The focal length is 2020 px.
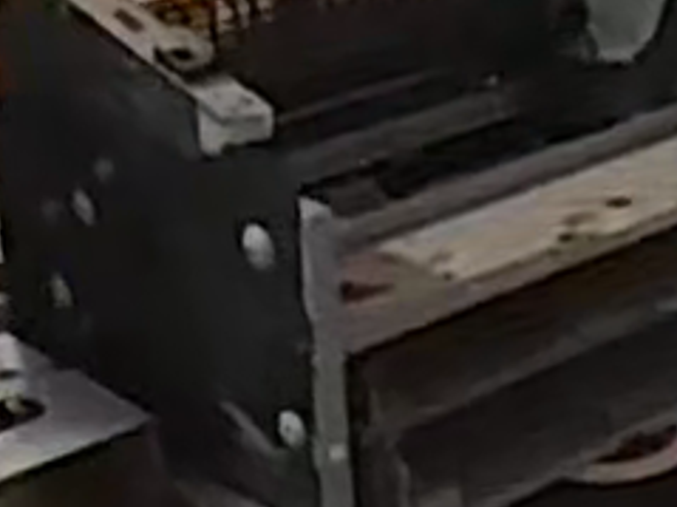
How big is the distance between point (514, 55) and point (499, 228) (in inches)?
7.91

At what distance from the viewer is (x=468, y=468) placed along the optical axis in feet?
2.27

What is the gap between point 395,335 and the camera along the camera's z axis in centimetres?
66.5

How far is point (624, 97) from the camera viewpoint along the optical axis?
0.93m

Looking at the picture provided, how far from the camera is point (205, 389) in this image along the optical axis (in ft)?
2.48

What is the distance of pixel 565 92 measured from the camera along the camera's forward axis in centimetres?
92.6

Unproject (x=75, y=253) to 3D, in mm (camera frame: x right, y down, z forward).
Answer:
(-101, 0, 783)

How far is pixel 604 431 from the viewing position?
73.2cm

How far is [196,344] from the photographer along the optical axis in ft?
2.48

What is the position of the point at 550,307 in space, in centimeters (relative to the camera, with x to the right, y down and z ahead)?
(7.5, 1.9, 70.8)

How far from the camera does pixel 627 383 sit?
0.73m

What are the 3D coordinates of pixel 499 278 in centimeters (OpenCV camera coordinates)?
(5.6, 0.9, 69.6)

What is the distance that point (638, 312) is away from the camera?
733 millimetres
